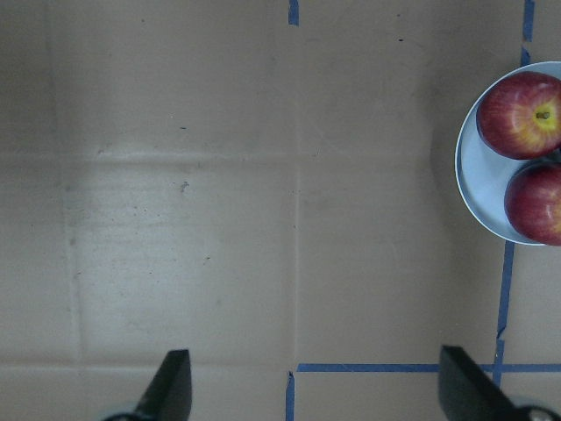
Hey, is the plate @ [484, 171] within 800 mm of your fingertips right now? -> Yep
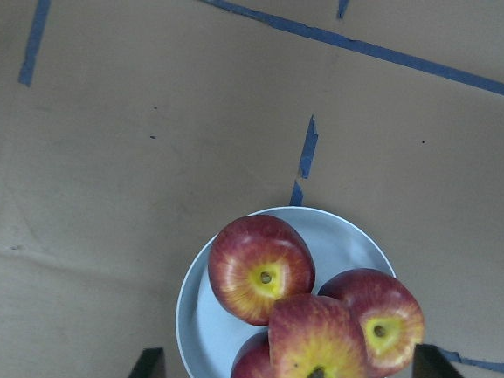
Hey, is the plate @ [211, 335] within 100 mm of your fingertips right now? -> Nope
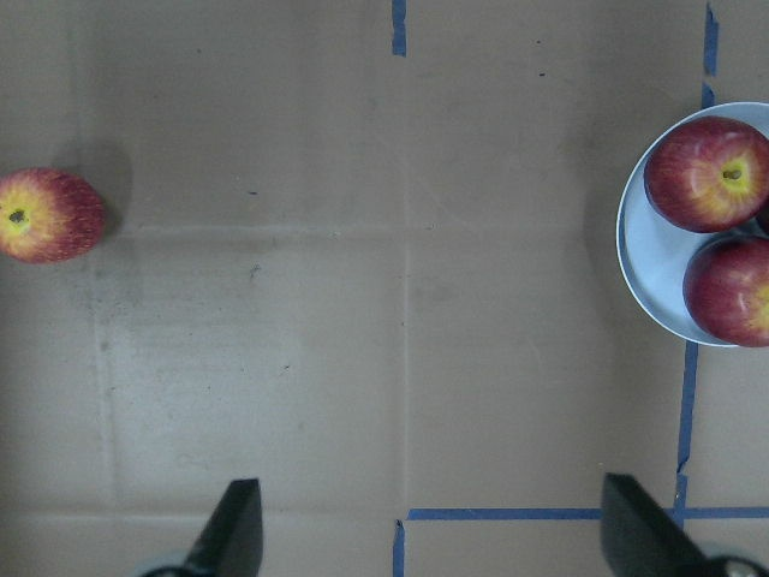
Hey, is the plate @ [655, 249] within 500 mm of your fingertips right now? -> Yep
